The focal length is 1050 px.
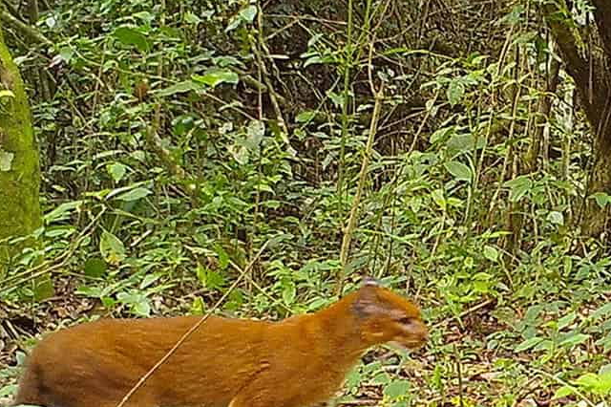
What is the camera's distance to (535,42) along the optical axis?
647cm

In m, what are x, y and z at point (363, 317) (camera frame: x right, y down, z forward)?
(0.22, 0.44, 4.06)

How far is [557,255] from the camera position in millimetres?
5744

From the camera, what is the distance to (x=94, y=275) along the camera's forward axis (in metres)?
5.02

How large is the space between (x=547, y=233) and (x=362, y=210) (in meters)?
1.23

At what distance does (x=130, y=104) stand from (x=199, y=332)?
230cm

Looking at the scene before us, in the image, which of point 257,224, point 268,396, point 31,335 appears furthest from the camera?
point 257,224

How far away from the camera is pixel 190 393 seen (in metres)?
3.93

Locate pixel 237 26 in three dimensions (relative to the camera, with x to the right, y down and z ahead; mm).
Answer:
(-394, -1033, 6268)

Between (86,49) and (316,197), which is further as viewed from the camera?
(316,197)

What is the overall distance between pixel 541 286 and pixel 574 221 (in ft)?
3.79

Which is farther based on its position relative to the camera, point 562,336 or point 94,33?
point 94,33

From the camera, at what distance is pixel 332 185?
7.19 metres

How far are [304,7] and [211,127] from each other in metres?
2.35

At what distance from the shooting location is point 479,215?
650 cm

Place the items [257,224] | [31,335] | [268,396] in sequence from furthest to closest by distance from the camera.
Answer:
1. [257,224]
2. [31,335]
3. [268,396]

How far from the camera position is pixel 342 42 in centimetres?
799

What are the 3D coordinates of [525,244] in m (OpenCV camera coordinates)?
(1.41, 0.26, 6.65)

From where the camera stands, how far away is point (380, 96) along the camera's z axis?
5.02 meters

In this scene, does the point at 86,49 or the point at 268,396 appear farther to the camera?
the point at 86,49

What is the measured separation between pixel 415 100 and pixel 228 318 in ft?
14.3

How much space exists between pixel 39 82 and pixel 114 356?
174 inches

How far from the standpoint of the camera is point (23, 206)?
5.26m
